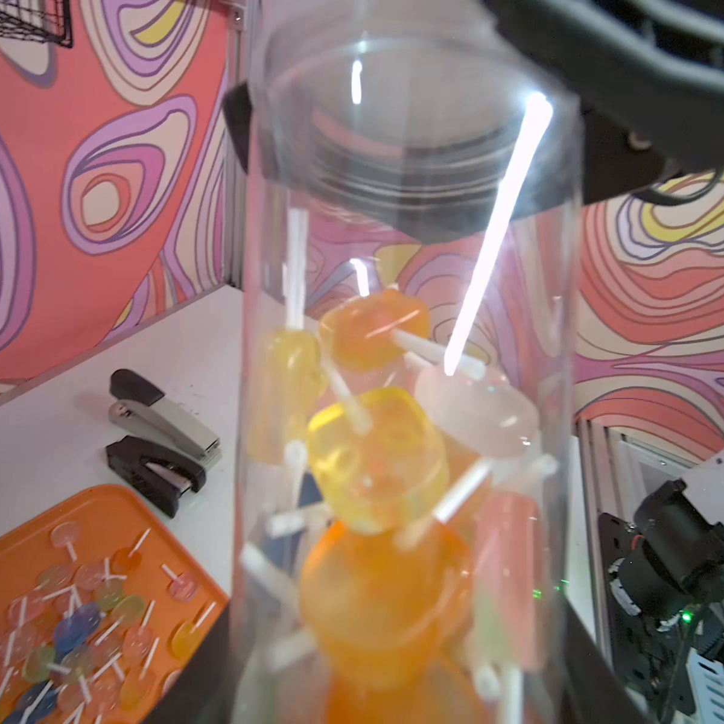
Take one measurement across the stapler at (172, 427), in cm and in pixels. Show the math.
Real size ≈ 15.0 cm
Edges: (110, 389), (219, 456)
Apparent size = √((219 − 110)² + (456 − 389)²) = 128 px
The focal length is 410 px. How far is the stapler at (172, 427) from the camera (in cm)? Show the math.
Distance = focal length × real size / apparent size = 410 × 15.0 / 128 = 48.0 cm
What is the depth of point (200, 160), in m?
0.700
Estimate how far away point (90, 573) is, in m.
0.357
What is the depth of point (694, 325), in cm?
60.3
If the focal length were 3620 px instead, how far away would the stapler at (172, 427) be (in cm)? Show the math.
Distance = focal length × real size / apparent size = 3620 × 15.0 / 128 = 424.2 cm
